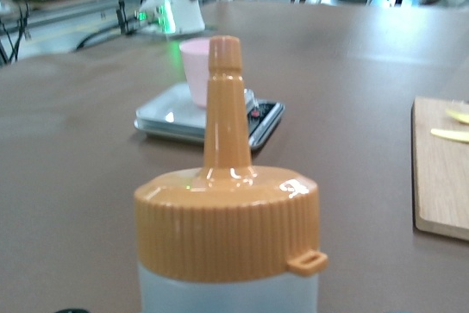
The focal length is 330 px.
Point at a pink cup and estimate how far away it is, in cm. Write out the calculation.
Location: (194, 49)
Edges: (192, 100), (195, 37)
Size in pixels = √((195 − 192)² + (100 − 37)²) = 63 px
True size ≈ 9.2 cm
Distance = focal length × true size ÷ size in pixels = 330 × 9.2 ÷ 63 = 48.2 cm
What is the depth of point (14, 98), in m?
0.63
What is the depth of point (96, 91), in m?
0.65
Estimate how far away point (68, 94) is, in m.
0.64
